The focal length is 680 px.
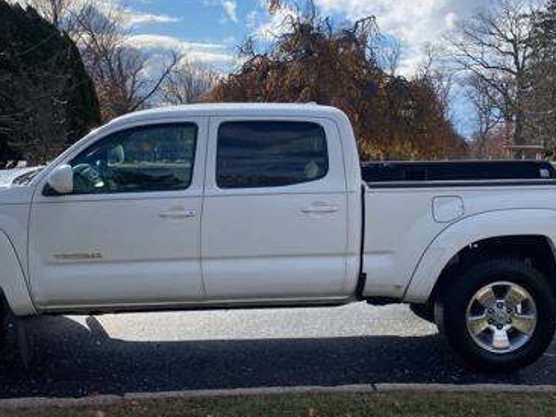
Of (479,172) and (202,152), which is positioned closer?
(202,152)

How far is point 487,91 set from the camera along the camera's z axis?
49.7 m

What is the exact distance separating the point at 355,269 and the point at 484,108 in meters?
47.3

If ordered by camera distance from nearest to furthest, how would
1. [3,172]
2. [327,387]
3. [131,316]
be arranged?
[327,387] → [3,172] → [131,316]

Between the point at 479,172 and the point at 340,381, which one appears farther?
the point at 479,172

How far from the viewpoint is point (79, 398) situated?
175 inches

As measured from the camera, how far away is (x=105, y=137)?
184 inches

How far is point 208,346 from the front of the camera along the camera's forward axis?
229 inches

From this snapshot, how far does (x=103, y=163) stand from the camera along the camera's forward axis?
15.3ft

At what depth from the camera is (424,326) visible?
21.0ft

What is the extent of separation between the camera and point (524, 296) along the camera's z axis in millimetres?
4914

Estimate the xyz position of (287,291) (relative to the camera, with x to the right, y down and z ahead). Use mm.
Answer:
(63, 579, 4773)

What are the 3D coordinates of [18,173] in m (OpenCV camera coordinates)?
(-2.02, -0.27, 5.25)

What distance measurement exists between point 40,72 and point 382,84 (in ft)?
34.7

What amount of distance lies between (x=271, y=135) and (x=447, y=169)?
1.98m

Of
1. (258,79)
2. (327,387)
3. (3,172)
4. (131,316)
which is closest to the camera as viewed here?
(327,387)

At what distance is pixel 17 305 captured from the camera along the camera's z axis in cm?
461

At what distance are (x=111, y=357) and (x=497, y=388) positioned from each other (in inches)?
116

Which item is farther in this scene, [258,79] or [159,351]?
[258,79]

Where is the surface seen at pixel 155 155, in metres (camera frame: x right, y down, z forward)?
(-0.86, -0.37, 4.70)

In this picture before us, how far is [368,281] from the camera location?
188 inches

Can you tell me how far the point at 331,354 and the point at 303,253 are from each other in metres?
1.27

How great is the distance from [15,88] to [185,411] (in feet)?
58.7
